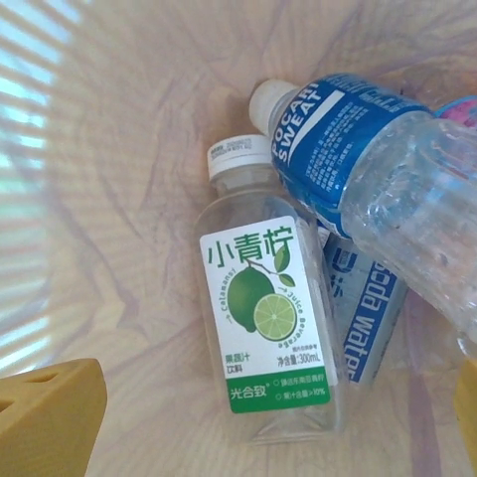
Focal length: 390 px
If you swept your eyes down from the top edge of the picture, which of the lime-label bottle at column 263, row 329 or the Pocari Sweat bottle at column 406, row 189 would you come to first?
[A] the lime-label bottle
[B] the Pocari Sweat bottle

[B]

Hit the Pocari Sweat bottle at column 406, row 189 from its left side, as seen in the image: would it move toward the picture's middle?
[A] no
[B] yes

[A]

Someone meant to say 'the left one' of the Pocari Sweat bottle at column 406, row 189 and the lime-label bottle at column 263, row 329, as the camera sees them, but said 'the right one' by mistake. Which did they intend, the Pocari Sweat bottle at column 406, row 189 or the lime-label bottle at column 263, row 329?
[A] the lime-label bottle
[B] the Pocari Sweat bottle

[A]

